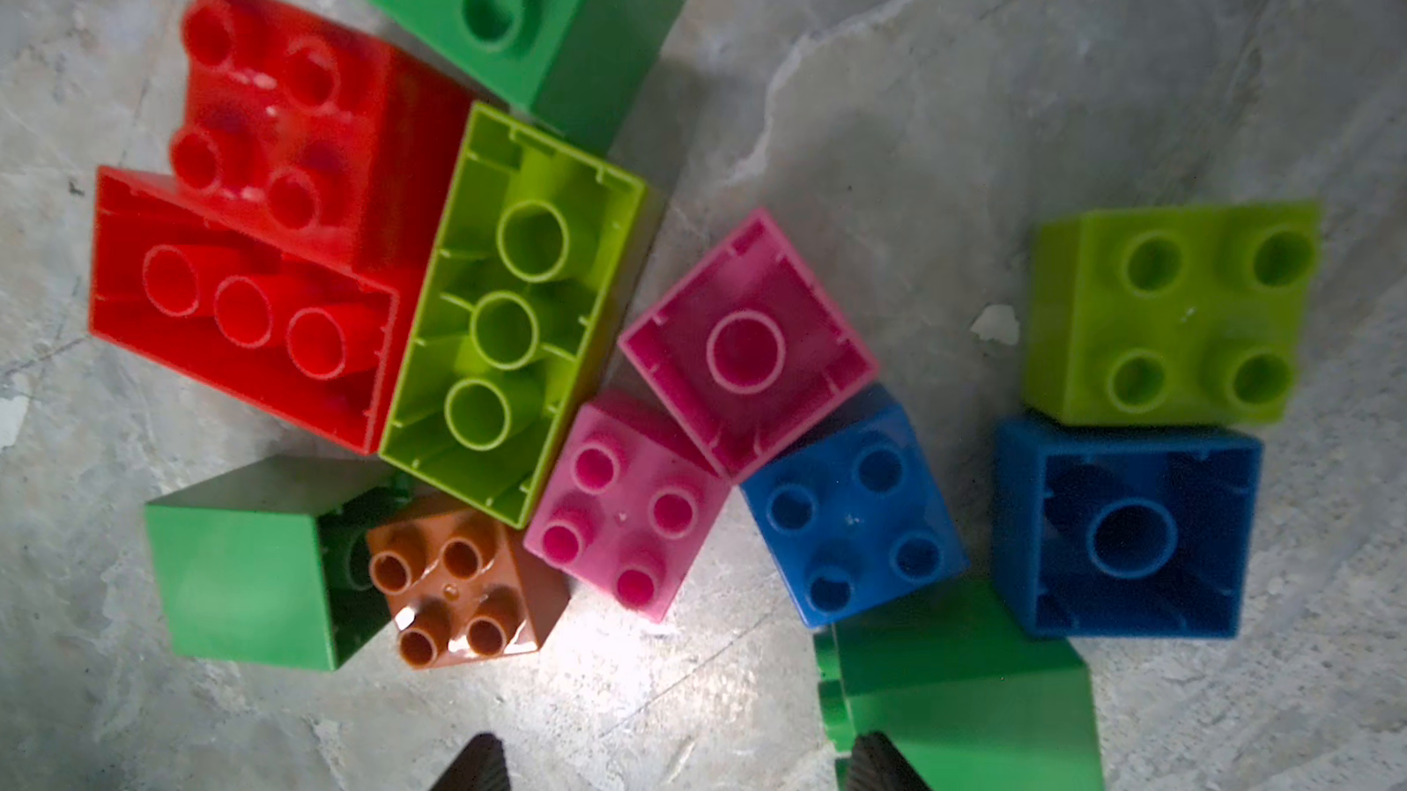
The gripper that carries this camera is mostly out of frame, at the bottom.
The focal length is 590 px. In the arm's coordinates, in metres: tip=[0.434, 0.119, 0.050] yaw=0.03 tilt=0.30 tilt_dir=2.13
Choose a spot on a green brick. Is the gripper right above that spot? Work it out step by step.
Green brick: at (1168, 293)
Spot straight below the gripper: (698, 615)
Offset right in the image ≈ 0.074 m
Offset up in the image ≈ 0.070 m
Image right, in the arm's axes = (cos(yaw), sin(yaw)) = (cos(0.03), sin(0.03)) = (1.000, 0.030)
Image up, in the arm's axes = (-sin(yaw), cos(yaw)) = (-0.030, 1.000)
Move = offset right × image right + offset up × image up = 0.074 × (1.000, 0.030) + 0.070 × (-0.030, 1.000) = (0.072, 0.072) m
Goal = tip + move = (0.434, 0.119) + (0.072, 0.072) = (0.506, 0.191) m
Distance to move = √(0.072² + 0.072²) = 0.102 m
Lined up (within 0.02 m)? 0.102 ≥ 0.02, so no
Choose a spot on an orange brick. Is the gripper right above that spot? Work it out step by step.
Orange brick: at (475, 595)
Spot straight below the gripper: (698, 615)
Offset right in the image ≈ -0.046 m
Offset up in the image ≈ 0.011 m
Image right, in the arm's axes = (cos(yaw), sin(yaw)) = (cos(0.03), sin(0.03)) = (1.000, 0.030)
Image up, in the arm's axes = (-sin(yaw), cos(yaw)) = (-0.030, 1.000)
Move = offset right × image right + offset up × image up = -0.046 × (1.000, 0.030) + 0.011 × (-0.030, 1.000) = (-0.046, 0.010) m
Goal = tip + move = (0.434, 0.119) + (-0.046, 0.010) = (0.388, 0.129) m
Distance to move = √((-0.046)² + 0.010²) = 0.047 m
Lined up (within 0.02 m)? 0.047 ≥ 0.02, so no
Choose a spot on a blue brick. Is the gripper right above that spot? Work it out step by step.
Blue brick: at (1121, 506)
Spot straight below the gripper: (698, 615)
Offset right in the image ≈ 0.071 m
Offset up in the image ≈ 0.038 m
Image right, in the arm's axes = (cos(yaw), sin(yaw)) = (cos(0.03), sin(0.03)) = (1.000, 0.030)
Image up, in the arm's axes = (-sin(yaw), cos(yaw)) = (-0.030, 1.000)
Move = offset right × image right + offset up × image up = 0.071 × (1.000, 0.030) + 0.038 × (-0.030, 1.000) = (0.070, 0.040) m
Goal = tip + move = (0.434, 0.119) + (0.070, 0.040) = (0.504, 0.159) m
Distance to move = √(0.070² + 0.040²) = 0.081 m
Lined up (within 0.02 m)? 0.081 ≥ 0.02, so no
